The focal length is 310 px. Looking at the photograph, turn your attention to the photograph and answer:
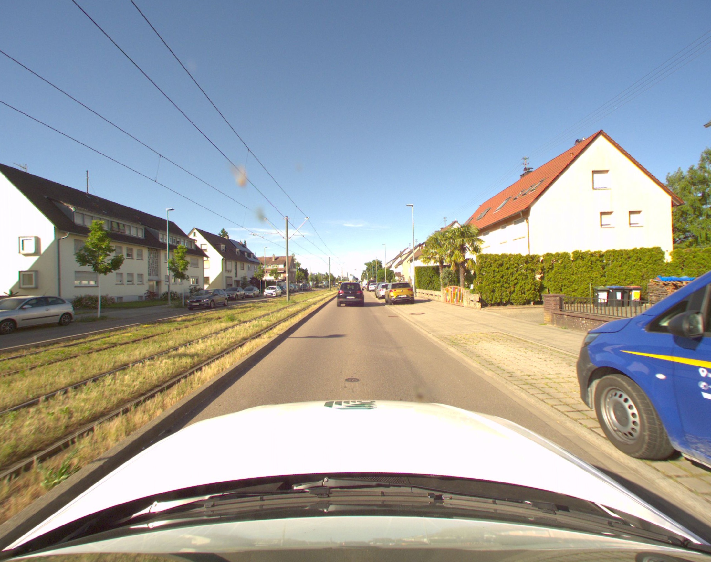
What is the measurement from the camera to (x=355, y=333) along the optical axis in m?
9.67

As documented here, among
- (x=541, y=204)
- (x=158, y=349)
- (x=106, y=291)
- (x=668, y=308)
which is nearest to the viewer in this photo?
(x=668, y=308)

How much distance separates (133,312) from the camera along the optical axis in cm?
2068

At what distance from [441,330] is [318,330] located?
3.92 metres

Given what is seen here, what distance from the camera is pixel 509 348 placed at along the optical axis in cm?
695

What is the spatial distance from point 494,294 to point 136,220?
131 ft

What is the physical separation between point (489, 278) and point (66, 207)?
1291 inches

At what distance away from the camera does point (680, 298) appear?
2.38 meters

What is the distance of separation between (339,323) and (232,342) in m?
4.63

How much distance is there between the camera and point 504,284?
15.5 m

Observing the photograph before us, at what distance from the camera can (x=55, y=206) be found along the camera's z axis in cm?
2529

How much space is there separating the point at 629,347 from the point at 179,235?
47.1 m

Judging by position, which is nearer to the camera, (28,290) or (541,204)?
(541,204)

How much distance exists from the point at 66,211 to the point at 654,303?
35649mm

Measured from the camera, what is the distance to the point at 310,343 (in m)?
7.93

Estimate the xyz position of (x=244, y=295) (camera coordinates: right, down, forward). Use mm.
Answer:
(-13499, 1741, 37359)

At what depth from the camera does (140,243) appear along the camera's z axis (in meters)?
32.5

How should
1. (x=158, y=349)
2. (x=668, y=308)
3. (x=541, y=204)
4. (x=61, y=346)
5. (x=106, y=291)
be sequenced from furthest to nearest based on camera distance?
1. (x=106, y=291)
2. (x=541, y=204)
3. (x=61, y=346)
4. (x=158, y=349)
5. (x=668, y=308)

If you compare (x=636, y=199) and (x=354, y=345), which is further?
(x=636, y=199)

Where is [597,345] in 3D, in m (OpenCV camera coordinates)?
(2.31, 0.61, 3.08)

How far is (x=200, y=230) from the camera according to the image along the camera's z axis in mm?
55911

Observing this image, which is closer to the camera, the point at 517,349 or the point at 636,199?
the point at 517,349

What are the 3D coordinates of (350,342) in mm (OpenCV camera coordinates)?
(-132, 1564, 8070)
